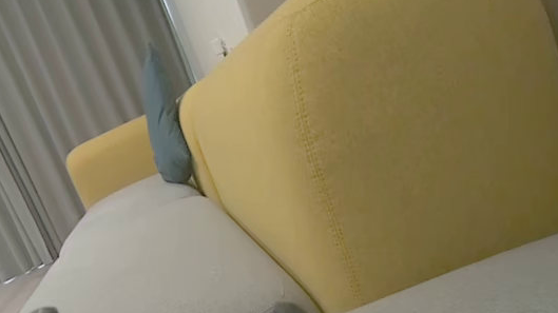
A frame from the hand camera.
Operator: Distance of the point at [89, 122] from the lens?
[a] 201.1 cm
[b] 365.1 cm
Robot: [b] 365.1 cm
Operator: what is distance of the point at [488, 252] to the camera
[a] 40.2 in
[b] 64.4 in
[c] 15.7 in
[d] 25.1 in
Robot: [d] 25.1 in
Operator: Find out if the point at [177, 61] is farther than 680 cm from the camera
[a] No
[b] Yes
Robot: [a] No
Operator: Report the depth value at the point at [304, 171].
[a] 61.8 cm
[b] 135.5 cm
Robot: [a] 61.8 cm
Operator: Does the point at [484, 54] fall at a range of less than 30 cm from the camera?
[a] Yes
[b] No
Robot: [b] No
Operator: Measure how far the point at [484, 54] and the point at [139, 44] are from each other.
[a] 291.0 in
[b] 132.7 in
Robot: [b] 132.7 in
